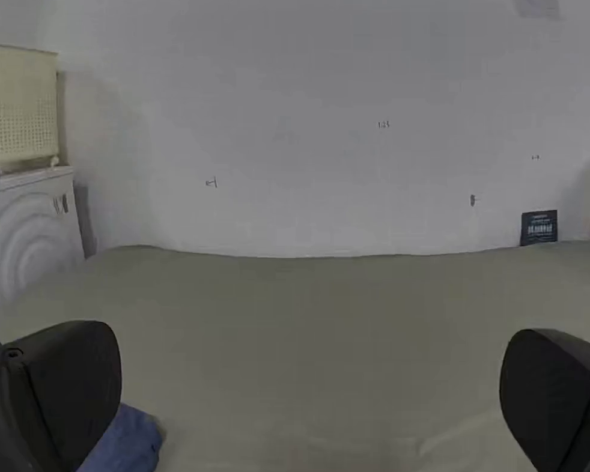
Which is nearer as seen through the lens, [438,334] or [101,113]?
[438,334]

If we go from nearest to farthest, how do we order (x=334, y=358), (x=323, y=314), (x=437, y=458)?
(x=437, y=458)
(x=334, y=358)
(x=323, y=314)

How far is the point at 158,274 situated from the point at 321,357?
653 mm

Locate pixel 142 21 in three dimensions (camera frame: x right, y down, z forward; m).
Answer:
(-0.634, -0.825, 1.092)

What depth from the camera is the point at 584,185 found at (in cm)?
104.6

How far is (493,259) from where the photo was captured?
3.384 feet

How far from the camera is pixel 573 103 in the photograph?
959 mm

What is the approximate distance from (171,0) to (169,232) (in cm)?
93.1

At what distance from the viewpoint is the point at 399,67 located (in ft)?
3.377

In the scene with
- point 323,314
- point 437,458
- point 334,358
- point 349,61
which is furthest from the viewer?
point 349,61

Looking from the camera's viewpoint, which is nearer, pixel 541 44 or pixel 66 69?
pixel 541 44

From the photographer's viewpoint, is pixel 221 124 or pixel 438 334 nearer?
pixel 438 334

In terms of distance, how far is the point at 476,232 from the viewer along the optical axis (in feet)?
3.831

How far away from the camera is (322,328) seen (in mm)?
763

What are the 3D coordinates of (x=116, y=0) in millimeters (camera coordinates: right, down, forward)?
(-788, -947, 1075)

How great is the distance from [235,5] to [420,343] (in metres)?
1.222

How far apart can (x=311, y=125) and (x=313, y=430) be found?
3.103 feet

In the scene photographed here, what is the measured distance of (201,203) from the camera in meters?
1.277

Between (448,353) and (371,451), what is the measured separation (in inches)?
11.18

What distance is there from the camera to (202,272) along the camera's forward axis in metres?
1.097

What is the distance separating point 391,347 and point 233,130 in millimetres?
898

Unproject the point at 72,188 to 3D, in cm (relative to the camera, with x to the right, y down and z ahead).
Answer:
(-91.4, -15.5, 120.5)

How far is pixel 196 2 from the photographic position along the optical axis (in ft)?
3.426
